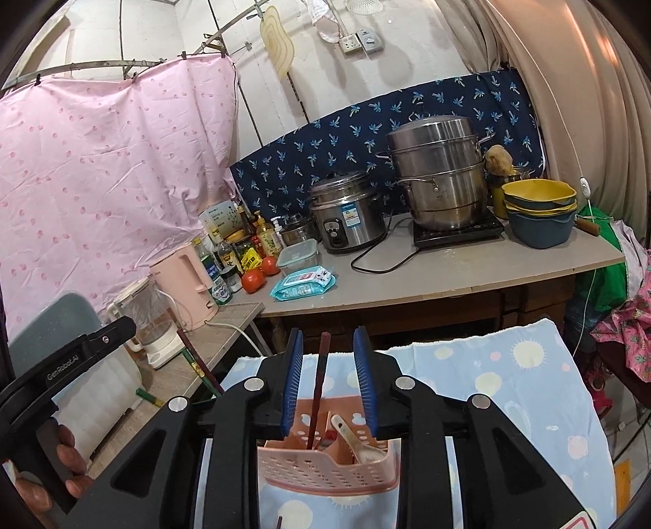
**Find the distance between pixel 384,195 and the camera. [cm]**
105.6

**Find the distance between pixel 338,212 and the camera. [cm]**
82.8

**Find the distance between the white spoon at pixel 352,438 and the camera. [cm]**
23.2

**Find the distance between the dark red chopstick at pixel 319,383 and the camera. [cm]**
22.0

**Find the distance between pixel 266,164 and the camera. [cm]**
114.2

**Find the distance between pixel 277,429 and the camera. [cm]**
6.1

